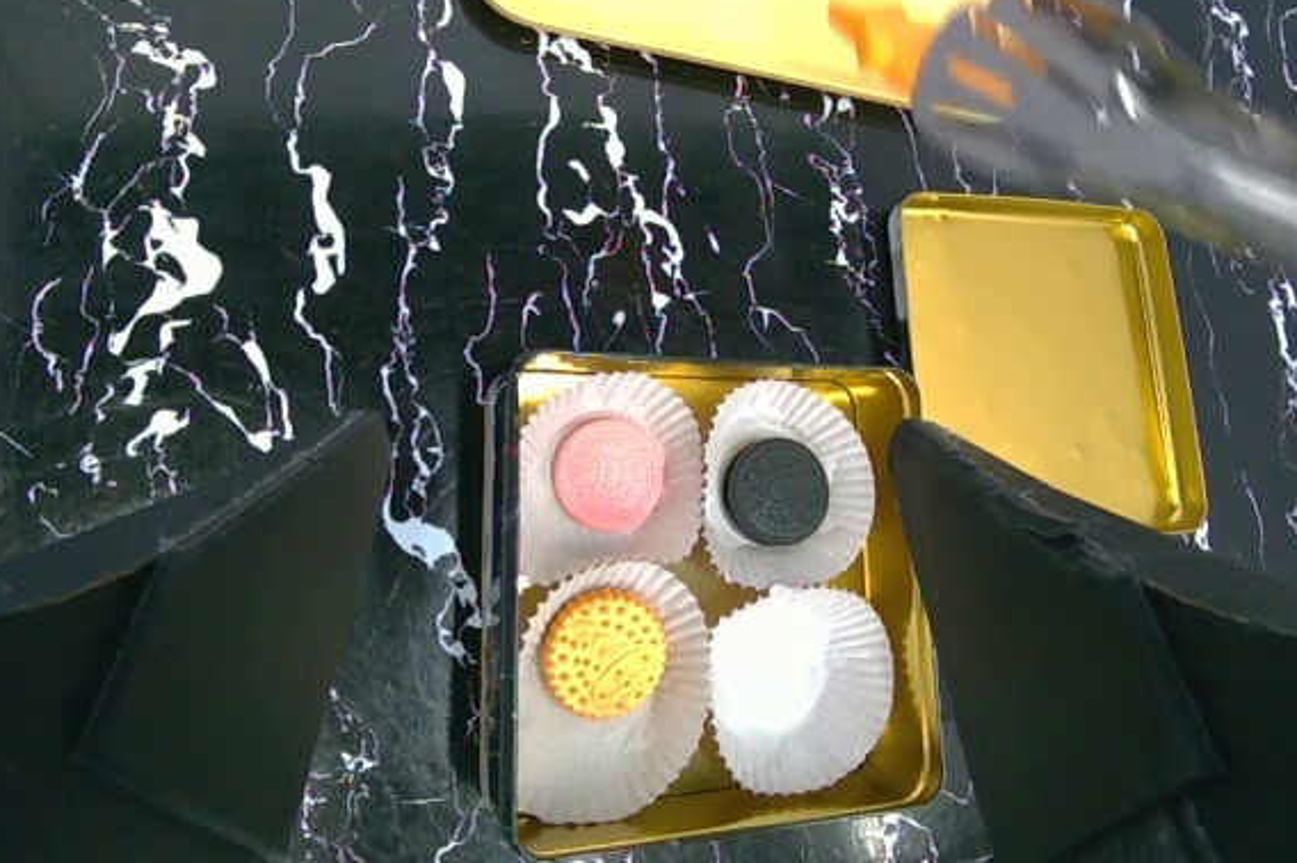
Grasp planning: width of the orange cookie seen at (603, 656)?
1: 48 millimetres 2: 14 millimetres 3: 88 millimetres 4: 26 millimetres
1
From where this photo was taken, how far away is the gold tin seen at (704, 804)?
1: 163 millimetres 2: 334 millimetres
2
how wide the pink cookie seen at (608, 473) is?
1: 10 millimetres 2: 21 millimetres 3: 44 millimetres 4: 5 millimetres
3
I want to know how far the pink cookie seen at (608, 473) is from the camera.
1: 753 millimetres 2: 357 millimetres
2
Could you estimate how far the orange cookie seen at (603, 656) is from the camera?
1: 222 millimetres 2: 338 millimetres
2
